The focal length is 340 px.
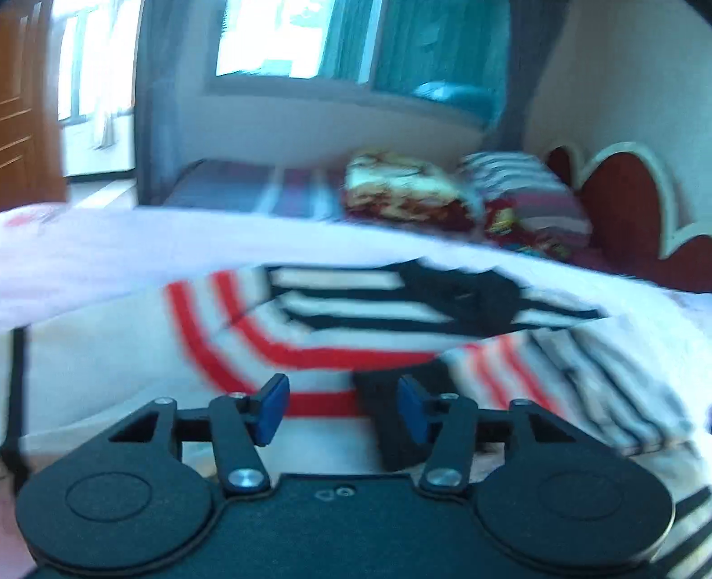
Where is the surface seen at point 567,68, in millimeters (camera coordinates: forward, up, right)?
(1396, 1357, 1290)

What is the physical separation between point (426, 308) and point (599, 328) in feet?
0.71

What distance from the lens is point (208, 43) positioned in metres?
1.24

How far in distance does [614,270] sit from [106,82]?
4.13m

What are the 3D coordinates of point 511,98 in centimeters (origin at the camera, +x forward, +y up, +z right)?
(150.7, 107.4, 87.5)

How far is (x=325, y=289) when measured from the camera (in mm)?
289

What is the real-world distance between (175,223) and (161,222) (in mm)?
20

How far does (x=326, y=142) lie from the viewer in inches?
63.43

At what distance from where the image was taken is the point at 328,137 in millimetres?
1599

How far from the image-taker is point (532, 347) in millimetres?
267

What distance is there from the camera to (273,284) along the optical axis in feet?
0.92

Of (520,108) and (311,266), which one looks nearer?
(311,266)

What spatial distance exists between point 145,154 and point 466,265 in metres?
1.65

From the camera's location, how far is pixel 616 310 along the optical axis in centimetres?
38.7

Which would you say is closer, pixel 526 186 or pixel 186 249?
pixel 186 249

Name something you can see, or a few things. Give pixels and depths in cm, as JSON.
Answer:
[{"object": "bed", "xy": [107, 248], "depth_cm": 28.8}, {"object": "small knitted sweater", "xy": [337, 325], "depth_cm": 25.4}, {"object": "red scalloped headboard", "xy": [625, 203], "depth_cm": 115.6}, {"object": "black cuff", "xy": [382, 420], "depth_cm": 18.7}]

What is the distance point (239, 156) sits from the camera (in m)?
1.57

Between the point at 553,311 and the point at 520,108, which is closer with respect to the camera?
the point at 553,311
